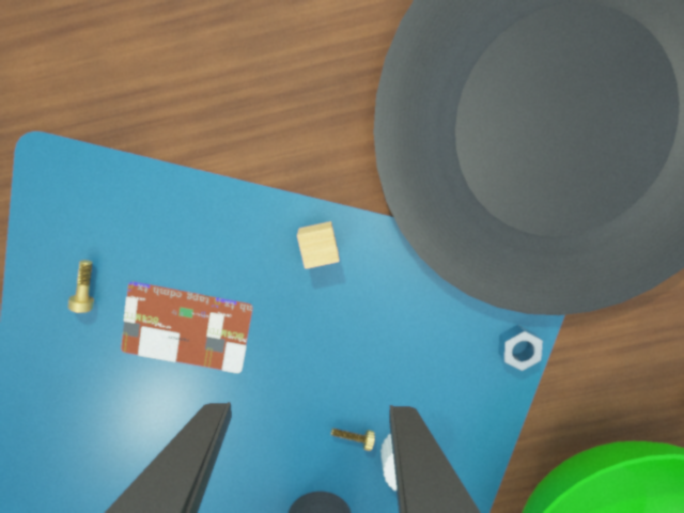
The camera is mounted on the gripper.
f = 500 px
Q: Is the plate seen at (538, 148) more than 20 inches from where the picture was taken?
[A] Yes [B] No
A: B
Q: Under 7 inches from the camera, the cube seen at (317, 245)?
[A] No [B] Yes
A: A
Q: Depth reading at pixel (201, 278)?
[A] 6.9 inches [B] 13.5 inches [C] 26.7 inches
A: B
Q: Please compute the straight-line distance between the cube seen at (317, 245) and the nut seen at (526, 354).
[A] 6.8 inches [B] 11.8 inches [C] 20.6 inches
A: A
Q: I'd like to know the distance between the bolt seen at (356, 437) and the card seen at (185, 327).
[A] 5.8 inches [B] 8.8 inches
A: A
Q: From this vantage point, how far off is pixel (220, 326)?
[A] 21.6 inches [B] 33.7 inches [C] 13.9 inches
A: C
